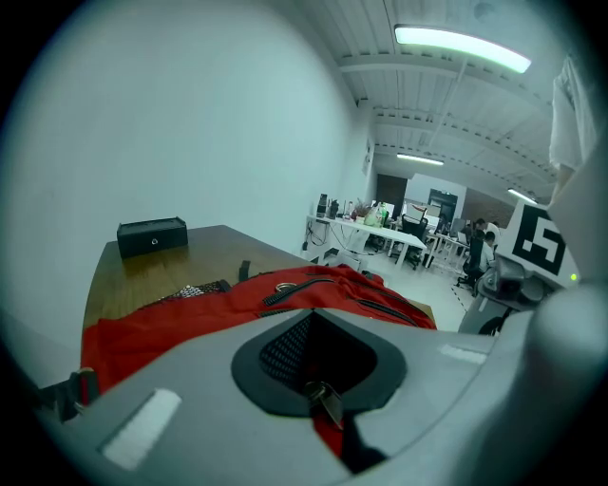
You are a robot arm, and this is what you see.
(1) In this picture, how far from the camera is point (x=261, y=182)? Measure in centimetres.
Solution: 90.1 centimetres
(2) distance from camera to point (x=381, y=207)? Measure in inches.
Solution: 57.4 inches
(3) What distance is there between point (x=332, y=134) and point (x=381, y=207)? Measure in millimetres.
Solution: 1047 millimetres
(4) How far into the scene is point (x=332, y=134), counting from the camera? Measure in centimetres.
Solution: 145.8 centimetres
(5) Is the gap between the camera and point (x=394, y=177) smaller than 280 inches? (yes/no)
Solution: yes
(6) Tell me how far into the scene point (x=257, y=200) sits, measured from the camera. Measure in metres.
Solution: 0.921 metres
